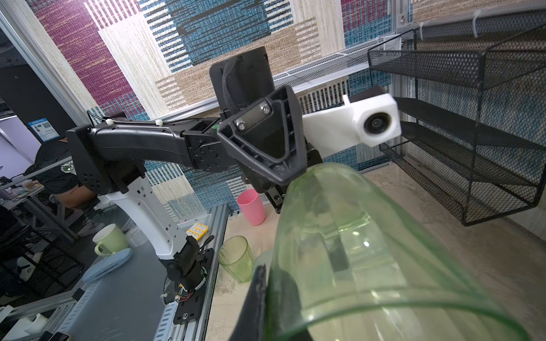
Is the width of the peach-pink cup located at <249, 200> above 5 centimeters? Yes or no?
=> yes
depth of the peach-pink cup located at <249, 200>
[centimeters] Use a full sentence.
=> Looking through the camera, the peach-pink cup located at <249, 200> is about 68.2 centimeters away.
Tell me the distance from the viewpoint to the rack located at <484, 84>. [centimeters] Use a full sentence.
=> In camera coordinates, the rack located at <484, 84> has a depth of 25.3 centimeters.
